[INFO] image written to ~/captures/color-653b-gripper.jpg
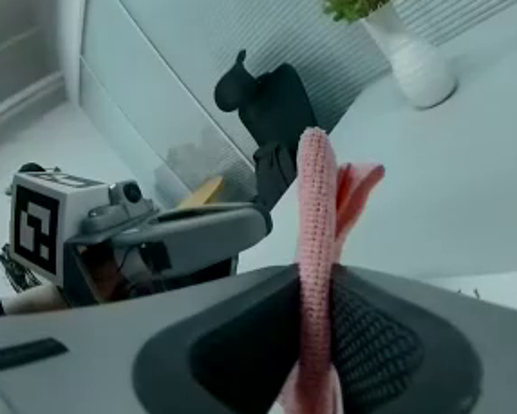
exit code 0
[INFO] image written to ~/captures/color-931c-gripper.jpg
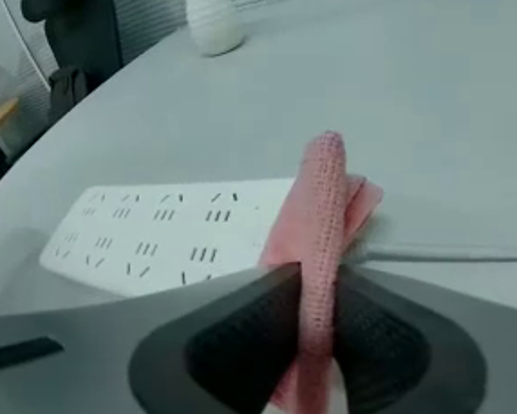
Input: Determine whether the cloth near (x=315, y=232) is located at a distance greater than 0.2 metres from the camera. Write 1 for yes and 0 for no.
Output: 0
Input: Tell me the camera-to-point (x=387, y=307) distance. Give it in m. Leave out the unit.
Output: 0.074
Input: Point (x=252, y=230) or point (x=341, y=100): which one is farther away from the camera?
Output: point (x=341, y=100)
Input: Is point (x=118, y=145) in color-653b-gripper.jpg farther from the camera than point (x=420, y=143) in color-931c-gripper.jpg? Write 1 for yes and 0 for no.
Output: 1
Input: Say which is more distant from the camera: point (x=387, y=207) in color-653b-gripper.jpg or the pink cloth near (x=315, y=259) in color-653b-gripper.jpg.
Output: point (x=387, y=207) in color-653b-gripper.jpg
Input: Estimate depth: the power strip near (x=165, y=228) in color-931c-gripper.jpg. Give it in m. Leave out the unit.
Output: 0.186
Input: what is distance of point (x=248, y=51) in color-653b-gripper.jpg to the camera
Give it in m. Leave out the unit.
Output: 1.160
